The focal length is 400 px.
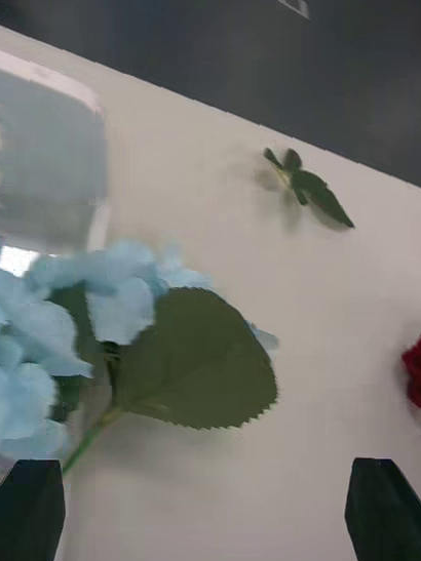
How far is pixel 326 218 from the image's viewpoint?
1.580ft

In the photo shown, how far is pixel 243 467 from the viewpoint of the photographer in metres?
0.323

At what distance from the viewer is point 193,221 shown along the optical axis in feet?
1.275

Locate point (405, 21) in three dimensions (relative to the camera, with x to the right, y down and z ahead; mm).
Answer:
(1447, -1935, 2924)

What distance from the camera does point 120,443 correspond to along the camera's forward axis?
287 mm

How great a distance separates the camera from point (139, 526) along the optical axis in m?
0.274

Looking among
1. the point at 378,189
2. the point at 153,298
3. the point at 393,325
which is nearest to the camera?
the point at 153,298

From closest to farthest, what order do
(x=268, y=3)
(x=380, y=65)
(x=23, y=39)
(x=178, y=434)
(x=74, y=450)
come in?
(x=74, y=450), (x=178, y=434), (x=23, y=39), (x=268, y=3), (x=380, y=65)

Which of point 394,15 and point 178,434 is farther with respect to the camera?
point 394,15

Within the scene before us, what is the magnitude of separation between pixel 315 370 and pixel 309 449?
0.072 metres

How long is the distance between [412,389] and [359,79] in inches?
92.19

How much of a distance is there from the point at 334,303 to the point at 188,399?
25.8cm

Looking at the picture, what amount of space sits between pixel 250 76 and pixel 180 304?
6.161 feet

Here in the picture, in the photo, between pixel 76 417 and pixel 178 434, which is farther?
pixel 178 434

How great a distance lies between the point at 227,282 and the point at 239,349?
0.611ft

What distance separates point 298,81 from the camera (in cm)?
198.0

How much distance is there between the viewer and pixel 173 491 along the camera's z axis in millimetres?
292

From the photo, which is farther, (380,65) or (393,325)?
(380,65)

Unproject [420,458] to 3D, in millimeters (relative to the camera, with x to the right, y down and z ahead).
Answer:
(214, 183, 413)

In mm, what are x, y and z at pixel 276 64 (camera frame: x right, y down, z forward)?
(326, -1069, 1949)

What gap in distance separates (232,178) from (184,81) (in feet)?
4.484

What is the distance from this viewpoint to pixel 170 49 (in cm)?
163.3

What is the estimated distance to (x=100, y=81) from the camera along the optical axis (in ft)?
1.304
